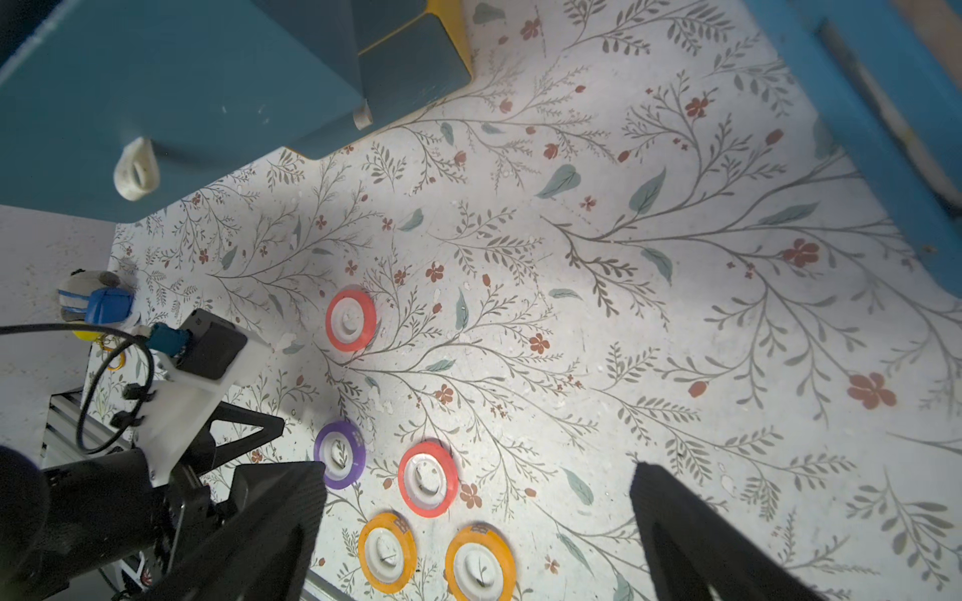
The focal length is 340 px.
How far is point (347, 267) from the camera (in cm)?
33.2
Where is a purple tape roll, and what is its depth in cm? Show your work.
Position in the image: (338, 445)
Edge pixels: (327, 425), (353, 481)
Apparent size = √((353 - 327)² + (481 - 425)²) = 62 px
Real size ≈ 5.4 cm
Depth = focal length · real size / apparent size = 340 · 5.4 / 62 = 29.6 cm
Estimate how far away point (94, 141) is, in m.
0.13
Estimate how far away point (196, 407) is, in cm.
22.5
